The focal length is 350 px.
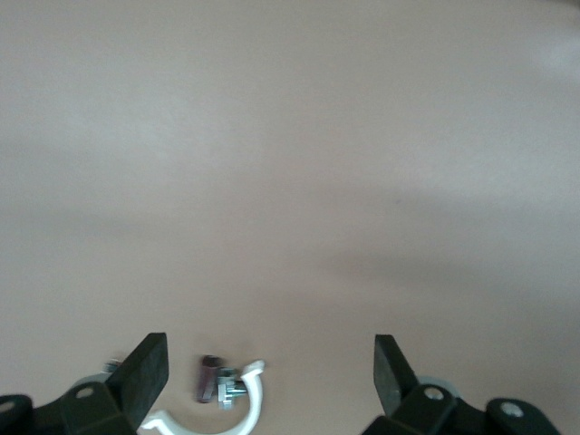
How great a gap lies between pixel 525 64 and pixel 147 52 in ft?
1.616

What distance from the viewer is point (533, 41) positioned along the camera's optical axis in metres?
0.451

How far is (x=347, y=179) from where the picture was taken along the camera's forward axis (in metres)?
0.479

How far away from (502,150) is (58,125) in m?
0.599

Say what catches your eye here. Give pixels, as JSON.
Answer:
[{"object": "white ring clamp", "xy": [255, 403]}]

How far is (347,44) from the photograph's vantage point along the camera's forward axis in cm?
45.1

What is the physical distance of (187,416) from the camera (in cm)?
53.7

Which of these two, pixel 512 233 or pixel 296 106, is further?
pixel 512 233

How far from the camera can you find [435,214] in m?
0.487

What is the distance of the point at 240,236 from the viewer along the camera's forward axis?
0.491 meters

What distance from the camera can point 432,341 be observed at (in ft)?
1.703

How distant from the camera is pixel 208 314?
1.673 feet

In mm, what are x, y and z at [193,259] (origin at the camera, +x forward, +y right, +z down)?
(497, -141, 54)

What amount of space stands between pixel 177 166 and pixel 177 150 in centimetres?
2.1

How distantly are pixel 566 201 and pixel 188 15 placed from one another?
22.33 inches

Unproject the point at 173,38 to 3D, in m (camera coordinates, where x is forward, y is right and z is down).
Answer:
(0.448, -0.153, -0.235)

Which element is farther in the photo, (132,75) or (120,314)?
(120,314)
